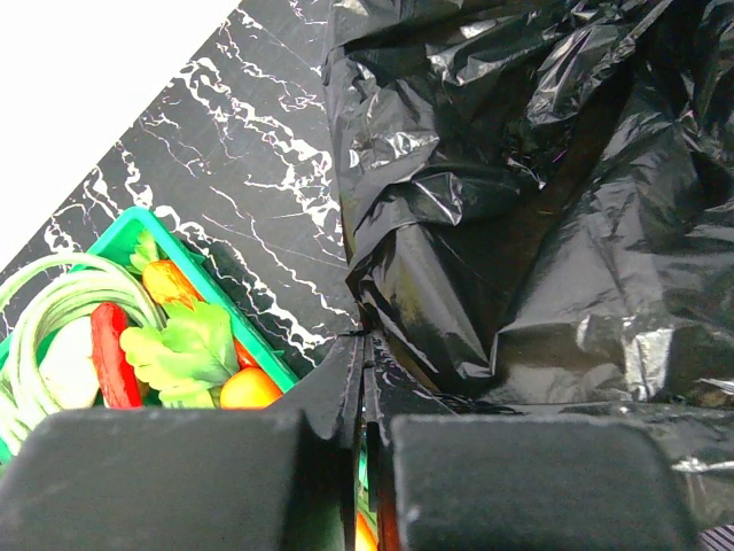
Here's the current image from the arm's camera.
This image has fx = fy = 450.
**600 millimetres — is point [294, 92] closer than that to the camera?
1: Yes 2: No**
1

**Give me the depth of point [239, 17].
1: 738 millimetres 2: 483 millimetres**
2

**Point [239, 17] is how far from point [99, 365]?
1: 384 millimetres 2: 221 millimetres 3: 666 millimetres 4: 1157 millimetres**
1

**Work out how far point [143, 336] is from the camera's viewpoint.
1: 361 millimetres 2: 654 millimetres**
1

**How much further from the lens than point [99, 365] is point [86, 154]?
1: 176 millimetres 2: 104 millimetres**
2

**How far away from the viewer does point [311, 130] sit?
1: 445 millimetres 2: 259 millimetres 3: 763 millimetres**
1

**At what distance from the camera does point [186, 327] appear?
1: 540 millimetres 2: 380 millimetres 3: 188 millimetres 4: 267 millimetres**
2

